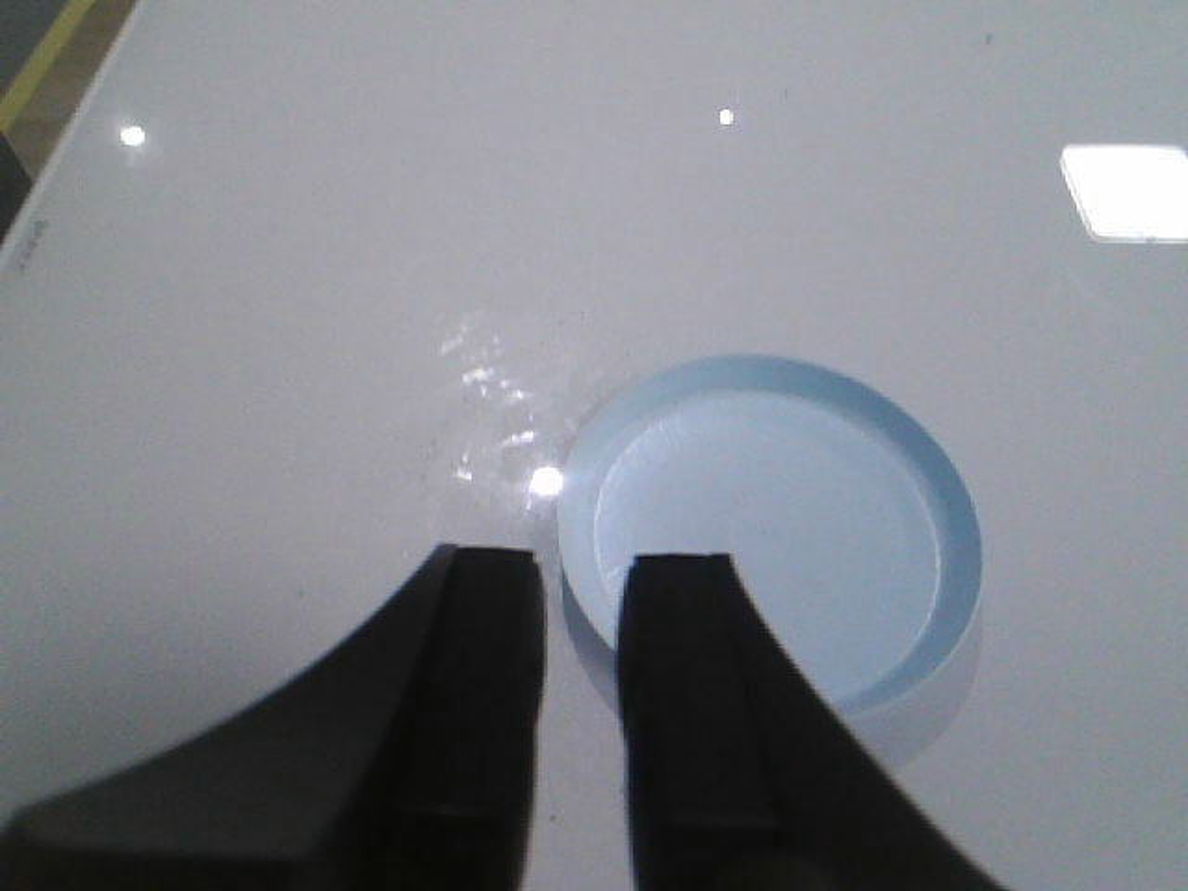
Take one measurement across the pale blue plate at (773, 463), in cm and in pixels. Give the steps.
Actual span ≈ 19.1 cm
Edges: (566, 464), (979, 581)
Apparent span = sqrt((979 - 566)^2 + (581 - 464)^2) = 429 px
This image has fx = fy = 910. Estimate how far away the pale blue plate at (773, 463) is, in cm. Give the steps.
Distance from the camera = focal length * actual span / apparent span = 910 * 19.1 / 429 = 40.5 cm
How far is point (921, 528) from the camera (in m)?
0.420
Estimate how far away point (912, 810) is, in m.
0.072
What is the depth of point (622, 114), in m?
0.597
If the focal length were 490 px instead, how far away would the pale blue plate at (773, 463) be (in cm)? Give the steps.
Distance from the camera = focal length * actual span / apparent span = 490 * 19.1 / 429 = 21.8 cm
